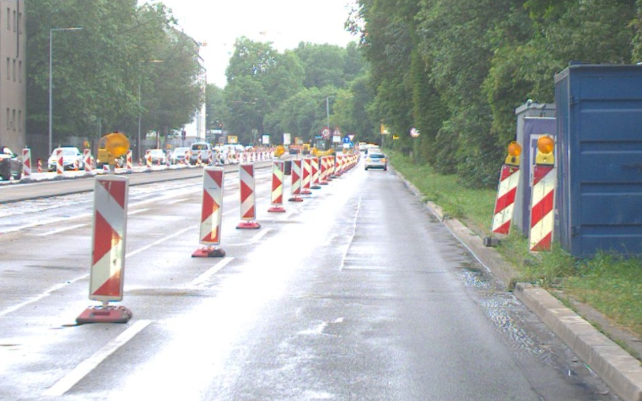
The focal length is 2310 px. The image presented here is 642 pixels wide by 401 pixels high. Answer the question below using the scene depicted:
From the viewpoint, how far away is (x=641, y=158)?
26.8 meters

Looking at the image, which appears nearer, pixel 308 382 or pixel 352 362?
pixel 308 382

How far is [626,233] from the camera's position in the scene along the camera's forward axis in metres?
26.9

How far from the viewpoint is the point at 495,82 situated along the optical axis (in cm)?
7217

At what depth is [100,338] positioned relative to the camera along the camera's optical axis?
19671 mm

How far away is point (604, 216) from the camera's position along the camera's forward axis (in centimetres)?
2686

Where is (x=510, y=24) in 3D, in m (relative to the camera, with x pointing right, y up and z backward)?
(5.80, 5.35, -70.56)

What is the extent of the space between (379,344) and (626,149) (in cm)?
894

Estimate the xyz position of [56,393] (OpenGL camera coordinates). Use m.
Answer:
(-1.66, -1.20, -14.57)

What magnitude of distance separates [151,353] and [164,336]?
4.53 ft

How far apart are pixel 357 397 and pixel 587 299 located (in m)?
8.42

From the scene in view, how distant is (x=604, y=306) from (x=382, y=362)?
16.8ft

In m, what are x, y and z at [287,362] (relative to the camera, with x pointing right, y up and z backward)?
(-0.24, -1.16, -16.70)

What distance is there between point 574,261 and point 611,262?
43 cm

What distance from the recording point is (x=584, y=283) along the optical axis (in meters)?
23.4

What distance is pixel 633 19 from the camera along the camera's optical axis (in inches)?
1636

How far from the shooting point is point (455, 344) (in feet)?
61.3

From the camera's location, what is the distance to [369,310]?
73.9ft

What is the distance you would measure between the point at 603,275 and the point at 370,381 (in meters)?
11.1
